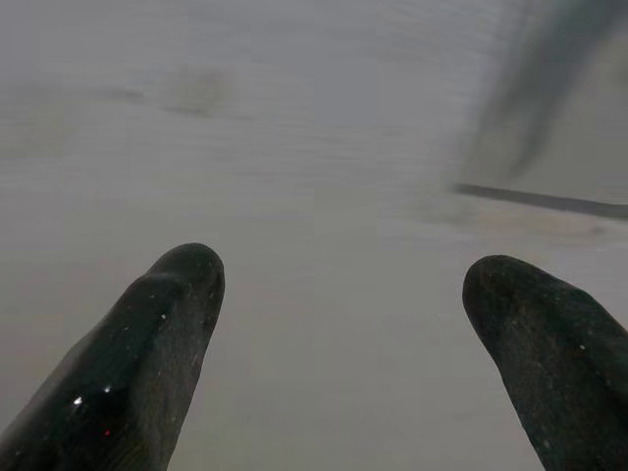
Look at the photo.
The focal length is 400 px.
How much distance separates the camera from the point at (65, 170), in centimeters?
22.5 centimeters

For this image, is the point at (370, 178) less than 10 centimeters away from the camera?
no

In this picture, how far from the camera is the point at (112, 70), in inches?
7.8 inches

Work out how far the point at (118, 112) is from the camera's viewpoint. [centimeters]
20.9 centimeters

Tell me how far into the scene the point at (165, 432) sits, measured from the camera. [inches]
2.7 inches

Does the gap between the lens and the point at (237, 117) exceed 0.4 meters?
no

